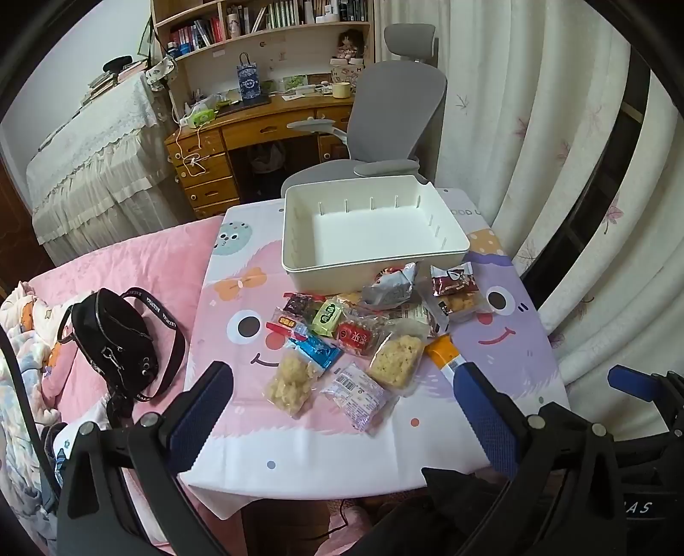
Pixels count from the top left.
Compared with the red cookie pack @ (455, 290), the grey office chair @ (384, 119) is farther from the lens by 0.462 m.
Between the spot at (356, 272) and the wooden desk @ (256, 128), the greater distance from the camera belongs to the wooden desk @ (256, 128).
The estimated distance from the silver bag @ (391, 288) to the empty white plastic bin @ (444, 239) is 0.221 m.
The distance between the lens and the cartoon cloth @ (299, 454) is 0.316 m.
